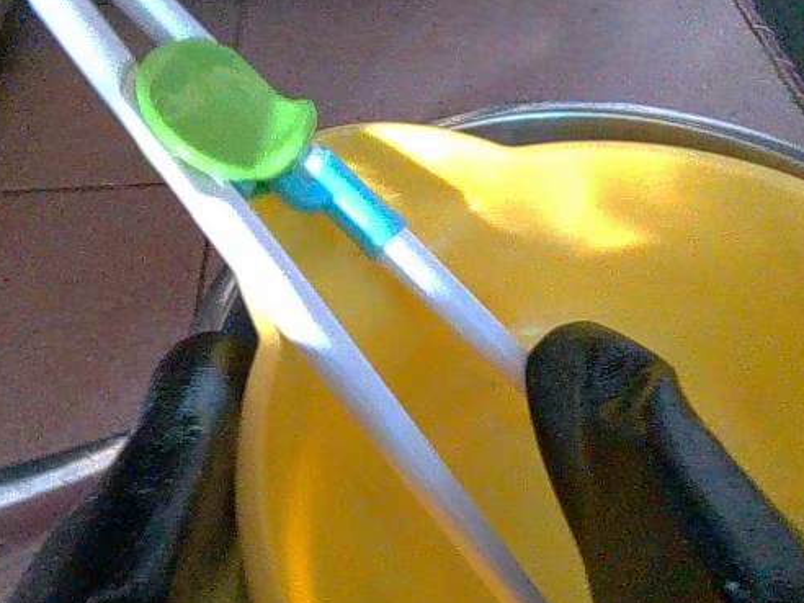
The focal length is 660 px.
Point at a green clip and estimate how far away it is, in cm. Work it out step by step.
Location: (221, 111)
Opposite edges: (141, 62), (297, 164)
Span in pixels = sqrt((297 - 141)^2 + (164 - 62)^2) = 186 px
Actual span ≈ 3.0 cm
Distance from the camera = focal length * actual span / span in pixels = 660 * 3.0 / 186 = 10.6 cm
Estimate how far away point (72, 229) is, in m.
0.187
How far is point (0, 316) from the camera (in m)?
0.173
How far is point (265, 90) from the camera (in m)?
0.109
